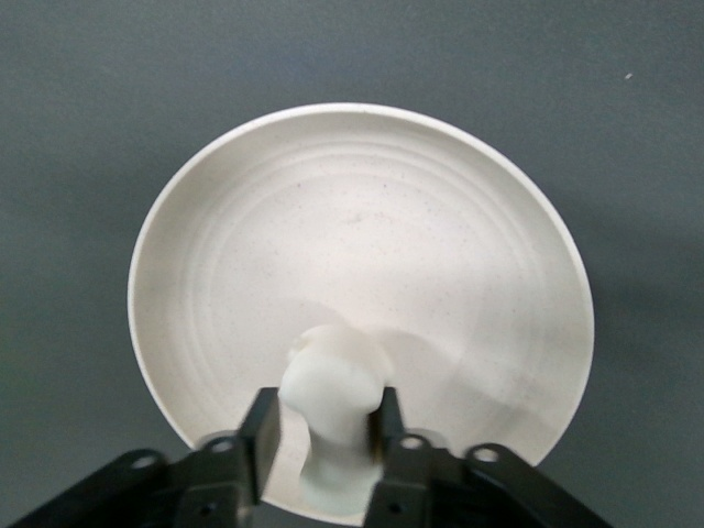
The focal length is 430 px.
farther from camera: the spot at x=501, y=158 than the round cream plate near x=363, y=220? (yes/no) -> No
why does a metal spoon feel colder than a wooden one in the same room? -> metal conducts heat away from your hand faster than wood does.
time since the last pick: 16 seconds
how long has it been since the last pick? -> it's been 16 seconds since the last pick.
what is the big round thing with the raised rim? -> a cream-coloured plate
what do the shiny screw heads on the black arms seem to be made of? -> metal
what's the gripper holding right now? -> a smooth, lumpy white object
